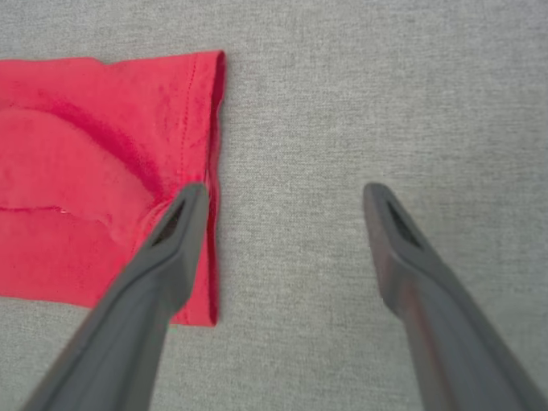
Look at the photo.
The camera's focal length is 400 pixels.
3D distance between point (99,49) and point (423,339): 240 mm
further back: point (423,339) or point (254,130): point (254,130)
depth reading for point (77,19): 241 mm
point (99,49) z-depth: 233 mm
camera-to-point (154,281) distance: 78 mm
